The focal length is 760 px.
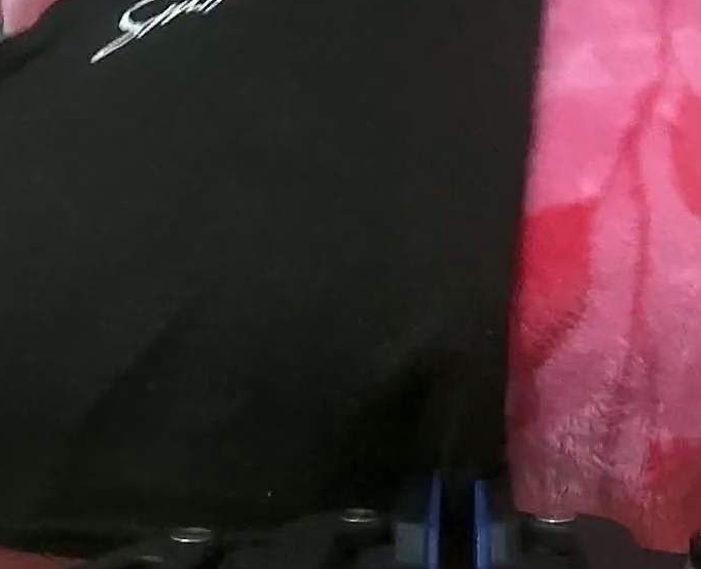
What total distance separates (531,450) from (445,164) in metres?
0.075

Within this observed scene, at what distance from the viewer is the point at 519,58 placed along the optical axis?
20.4cm

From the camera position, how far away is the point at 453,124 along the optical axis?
0.197 m

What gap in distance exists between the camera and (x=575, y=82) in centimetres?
18.6

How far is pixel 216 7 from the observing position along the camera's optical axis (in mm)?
390

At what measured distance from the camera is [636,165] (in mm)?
155

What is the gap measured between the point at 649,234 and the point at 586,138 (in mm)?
35

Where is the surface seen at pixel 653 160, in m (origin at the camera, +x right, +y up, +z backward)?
(0.064, 0.027, -0.154)

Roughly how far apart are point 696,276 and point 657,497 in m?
0.046

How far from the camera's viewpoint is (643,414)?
140 mm

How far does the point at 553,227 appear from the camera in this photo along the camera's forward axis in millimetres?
156

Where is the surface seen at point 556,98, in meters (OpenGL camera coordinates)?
(0.051, 0.048, -0.185)

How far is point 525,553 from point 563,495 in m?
0.063

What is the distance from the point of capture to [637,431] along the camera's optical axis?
14.1cm

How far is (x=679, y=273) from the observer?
5.41 inches

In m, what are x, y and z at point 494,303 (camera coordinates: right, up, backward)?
(0.030, -0.004, -0.156)

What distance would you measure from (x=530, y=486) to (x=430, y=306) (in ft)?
0.145
